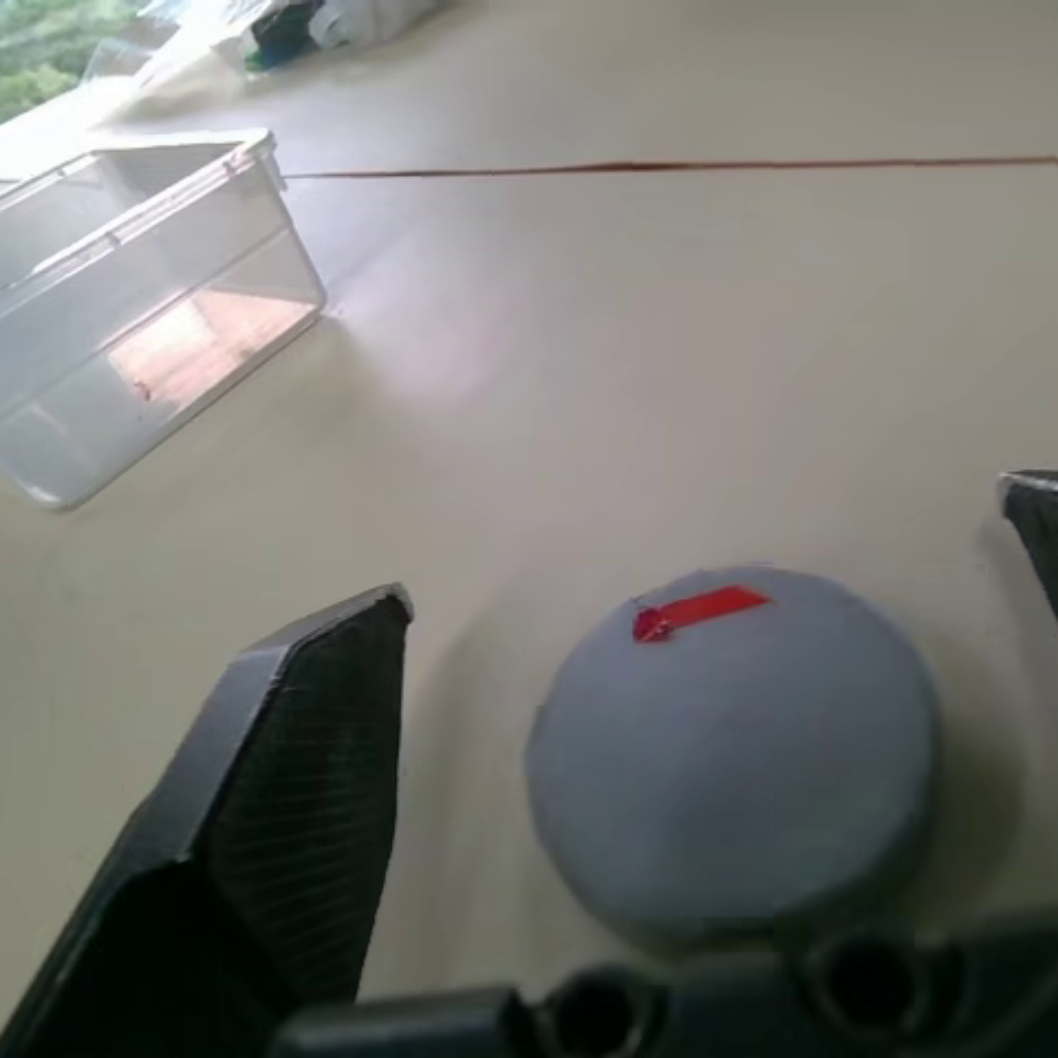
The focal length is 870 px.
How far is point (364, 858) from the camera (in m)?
0.078
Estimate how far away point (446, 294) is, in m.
0.224
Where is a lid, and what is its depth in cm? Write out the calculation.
Location: (735, 746)
Edge pixels: (529, 786), (938, 721)
Span in pixels = √((938 − 529)² + (786 − 721)²) = 414 px
True span ≈ 4.3 cm
Depth = focal length × true span ÷ span in pixels = 870 × 4.3 ÷ 414 = 9.0 cm
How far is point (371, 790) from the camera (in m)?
0.081
